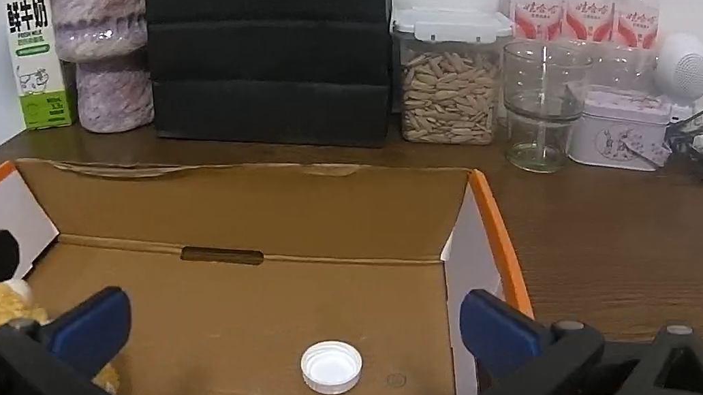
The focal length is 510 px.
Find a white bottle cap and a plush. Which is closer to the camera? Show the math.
White bottle cap: pixel (330, 368), depth ≈ 23.6 cm
Plush: pixel (0, 304), depth ≈ 21.1 cm
Comparison: 21.1 < 23.6
Closer: plush
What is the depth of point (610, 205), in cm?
37.2
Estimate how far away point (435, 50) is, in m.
0.456
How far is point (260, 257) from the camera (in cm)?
33.4
